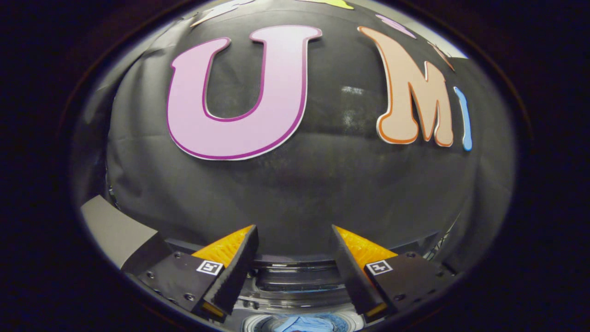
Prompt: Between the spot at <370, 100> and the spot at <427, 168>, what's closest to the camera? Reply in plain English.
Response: From the camera's viewpoint, the closer of the spot at <370, 100> and the spot at <427, 168> is the spot at <370, 100>.

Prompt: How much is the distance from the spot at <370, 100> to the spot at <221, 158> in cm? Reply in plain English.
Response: The estimated distance from the spot at <221, 158> to the spot at <370, 100> is 26.1 cm.

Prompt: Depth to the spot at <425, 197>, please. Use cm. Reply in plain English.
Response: The depth at the spot at <425, 197> is 28.2 cm.

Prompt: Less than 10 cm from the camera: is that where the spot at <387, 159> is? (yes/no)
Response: No.

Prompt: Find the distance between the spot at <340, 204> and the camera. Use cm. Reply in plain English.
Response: The distance between the lens and the spot at <340, 204> is 26.0 cm.

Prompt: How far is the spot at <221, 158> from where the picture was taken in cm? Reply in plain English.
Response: The spot at <221, 158> sits 22.1 cm from the camera.

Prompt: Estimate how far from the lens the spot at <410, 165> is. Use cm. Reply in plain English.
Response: The estimated depth of the spot at <410, 165> from the camera is 24.5 cm.

